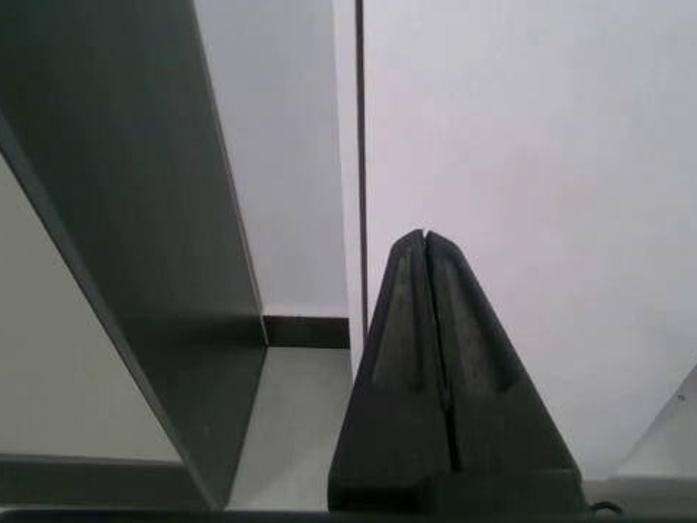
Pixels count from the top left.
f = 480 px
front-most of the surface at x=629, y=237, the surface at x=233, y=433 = surface at x=629, y=237
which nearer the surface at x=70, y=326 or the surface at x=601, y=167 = surface at x=601, y=167
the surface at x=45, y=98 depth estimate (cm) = 29.2
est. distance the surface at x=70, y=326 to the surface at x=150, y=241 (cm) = 8.8
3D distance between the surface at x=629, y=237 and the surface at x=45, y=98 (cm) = 33.7
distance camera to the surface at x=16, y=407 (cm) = 45.1
